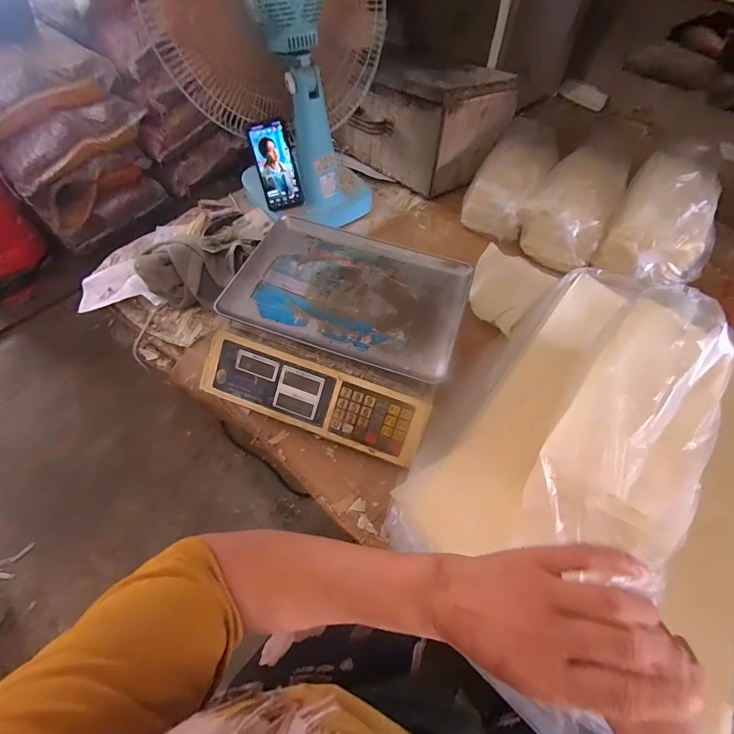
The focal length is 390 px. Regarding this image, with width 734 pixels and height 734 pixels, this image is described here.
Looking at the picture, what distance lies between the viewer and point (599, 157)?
751 mm

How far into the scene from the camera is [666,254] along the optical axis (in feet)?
2.065

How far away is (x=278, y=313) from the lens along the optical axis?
55.1 centimetres

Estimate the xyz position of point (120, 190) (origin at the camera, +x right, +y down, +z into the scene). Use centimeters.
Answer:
(-86.2, -61.8, 135.1)

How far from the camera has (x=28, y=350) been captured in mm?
1169

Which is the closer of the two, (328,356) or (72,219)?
(328,356)

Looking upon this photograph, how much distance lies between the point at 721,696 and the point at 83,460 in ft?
4.216

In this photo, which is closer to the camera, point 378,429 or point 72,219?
point 378,429

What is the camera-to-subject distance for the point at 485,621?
0.229m

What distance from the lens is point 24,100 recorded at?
1028mm

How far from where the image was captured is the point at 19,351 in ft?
3.833

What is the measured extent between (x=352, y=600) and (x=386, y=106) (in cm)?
92.0

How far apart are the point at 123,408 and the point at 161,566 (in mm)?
970

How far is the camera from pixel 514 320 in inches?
25.76

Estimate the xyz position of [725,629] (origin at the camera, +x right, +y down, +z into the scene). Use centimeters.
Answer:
(35.4, 25.8, 38.0)

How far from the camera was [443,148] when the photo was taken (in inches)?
31.49

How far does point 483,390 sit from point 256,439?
35.0cm

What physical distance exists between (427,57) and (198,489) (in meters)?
1.554

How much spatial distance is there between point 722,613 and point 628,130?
3.454 feet

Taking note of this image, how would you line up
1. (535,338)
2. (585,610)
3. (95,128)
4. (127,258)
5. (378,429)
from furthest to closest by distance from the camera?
(95,128)
(127,258)
(535,338)
(378,429)
(585,610)

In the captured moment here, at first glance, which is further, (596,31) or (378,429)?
(596,31)

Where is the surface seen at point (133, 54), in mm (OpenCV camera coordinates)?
(-729, -976, 1205)

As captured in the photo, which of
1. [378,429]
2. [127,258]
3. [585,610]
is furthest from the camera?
[127,258]
